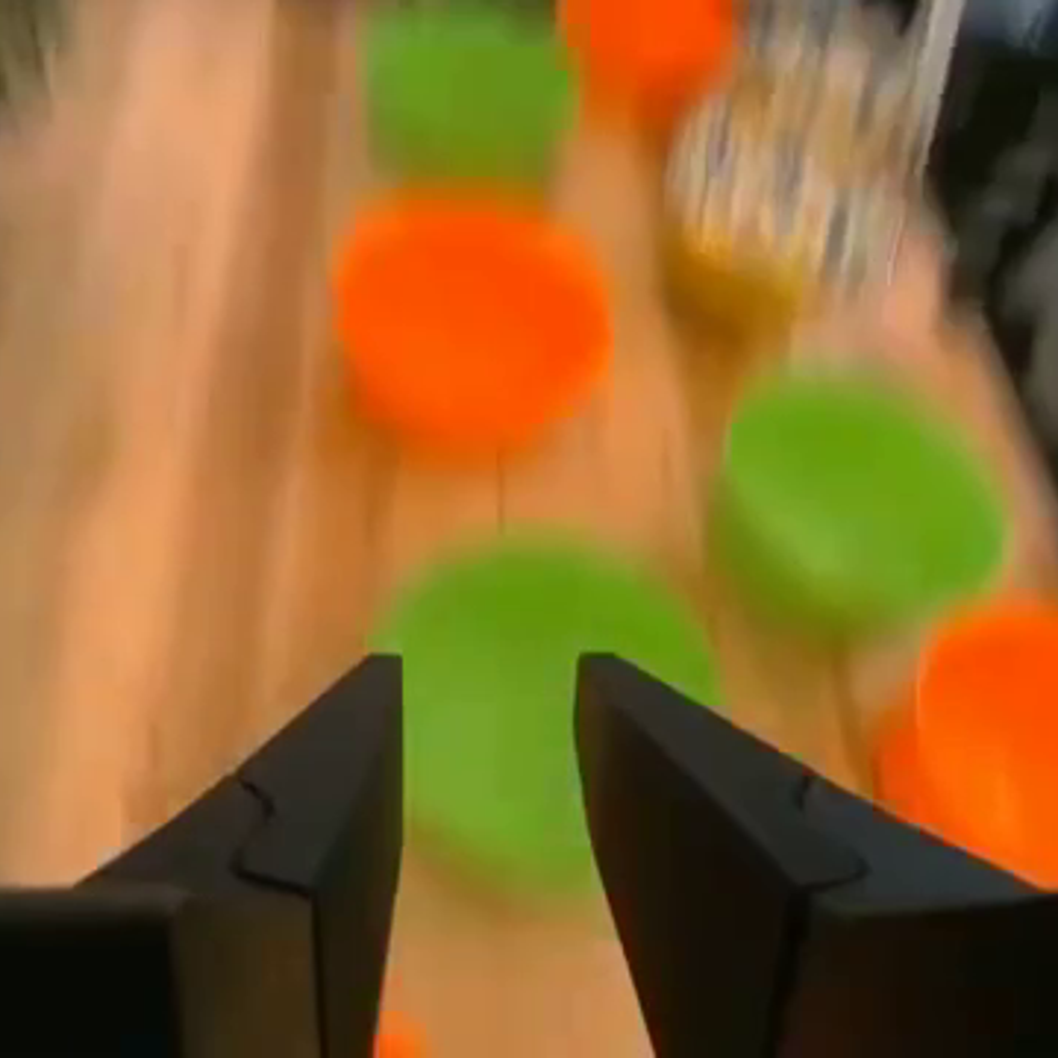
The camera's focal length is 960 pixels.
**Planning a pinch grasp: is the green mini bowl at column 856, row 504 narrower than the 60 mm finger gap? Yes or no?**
No

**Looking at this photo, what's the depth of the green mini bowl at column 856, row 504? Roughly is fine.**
421 mm

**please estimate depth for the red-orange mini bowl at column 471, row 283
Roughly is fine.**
447 mm

